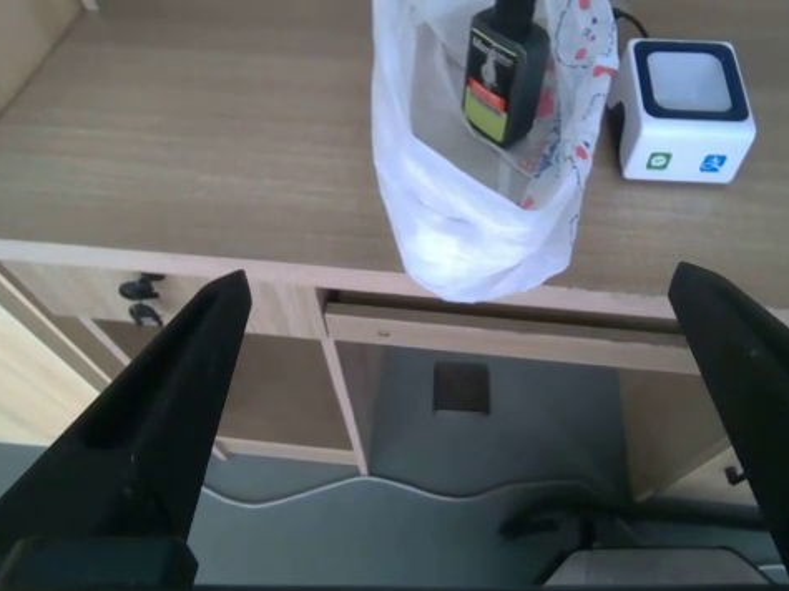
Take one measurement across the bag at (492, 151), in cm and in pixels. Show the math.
Physical size ≈ 14.1 cm
Opposite edges: (374, 151), (592, 151)
Apparent size = 592 − 374 = 218 px
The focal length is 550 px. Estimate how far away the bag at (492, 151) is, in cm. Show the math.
Distance = focal length × physical size ÷ apparent size = 550 × 14.1 ÷ 218 = 35.6 cm
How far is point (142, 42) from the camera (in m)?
0.580
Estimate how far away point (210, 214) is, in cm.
44.8
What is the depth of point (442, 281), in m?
0.356
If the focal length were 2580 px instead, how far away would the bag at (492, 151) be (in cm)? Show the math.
Distance = focal length × physical size ÷ apparent size = 2580 × 14.1 ÷ 218 = 166.9 cm
